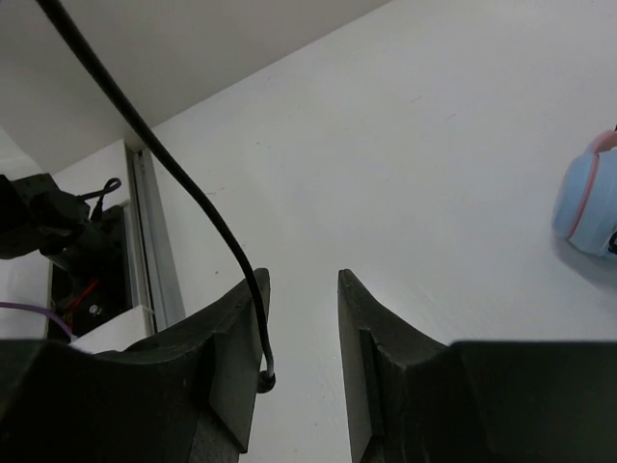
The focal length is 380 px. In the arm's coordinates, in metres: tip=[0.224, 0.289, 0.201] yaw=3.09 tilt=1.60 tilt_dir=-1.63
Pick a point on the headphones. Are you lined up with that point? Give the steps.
Headphones: at (585, 207)
Spot straight below the gripper: (382, 413)
Error right in the image ≈ 0.168 m
Error up in the image ≈ 0.104 m
Image right, in the arm's axes = (cos(yaw), sin(yaw)) = (cos(3.09), sin(3.09)) = (-0.999, 0.052)
Image up, in the arm's axes = (-sin(yaw), cos(yaw)) = (-0.052, -0.999)
Move = error right × image right + error up × image up = 0.168 × (-0.999, 0.052) + 0.104 × (-0.052, -0.999) = (-0.173, -0.095) m
New position = tip + move = (0.224, 0.289) + (-0.173, -0.095) = (0.051, 0.194) m
Distance to move = √((-0.173)² + (-0.095)²) = 0.197 m
Lined up (within 0.02 m)? 0.197 ≥ 0.02, so no
